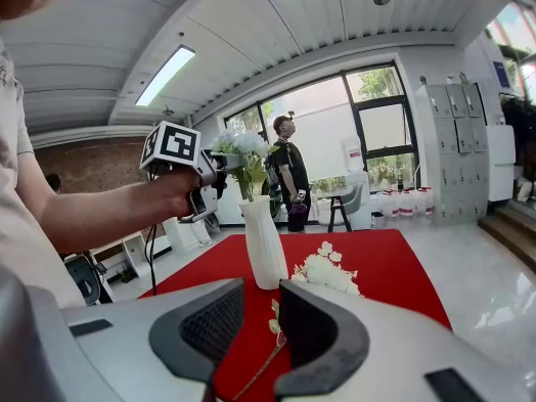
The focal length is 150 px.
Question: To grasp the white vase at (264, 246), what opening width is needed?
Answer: Close to 8.2 centimeters.

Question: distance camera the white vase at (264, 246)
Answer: Around 35.6 centimeters.

